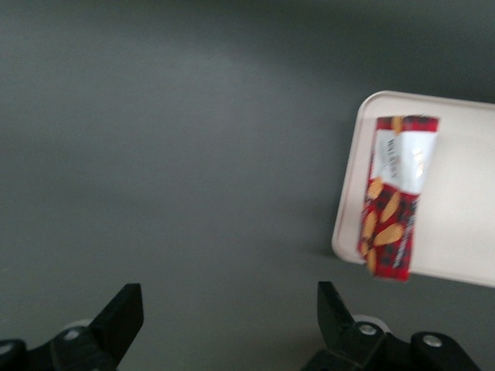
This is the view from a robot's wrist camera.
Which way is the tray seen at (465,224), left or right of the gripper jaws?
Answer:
The tray seen at (465,224)? right.
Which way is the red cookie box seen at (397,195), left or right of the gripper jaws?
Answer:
The red cookie box seen at (397,195)? right.
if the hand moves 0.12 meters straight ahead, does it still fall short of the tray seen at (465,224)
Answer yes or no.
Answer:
yes
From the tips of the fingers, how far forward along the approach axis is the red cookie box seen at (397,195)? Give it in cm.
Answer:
Around 20.5 centimeters to go.
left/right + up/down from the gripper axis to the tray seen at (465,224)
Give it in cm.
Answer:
It's 34.4 centimeters to the right and 4.9 centimeters down in the gripper's frame.
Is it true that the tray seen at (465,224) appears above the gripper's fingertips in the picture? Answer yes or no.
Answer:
Yes.
